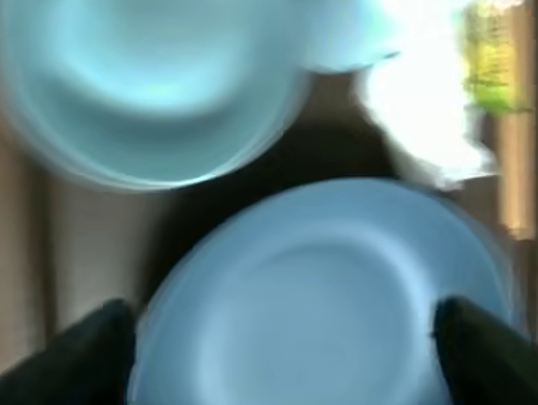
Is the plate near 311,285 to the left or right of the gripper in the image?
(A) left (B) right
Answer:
(B)
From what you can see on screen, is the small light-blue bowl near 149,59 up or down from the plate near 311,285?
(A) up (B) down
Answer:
(A)
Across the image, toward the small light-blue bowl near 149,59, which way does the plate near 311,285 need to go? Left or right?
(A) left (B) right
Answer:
(A)
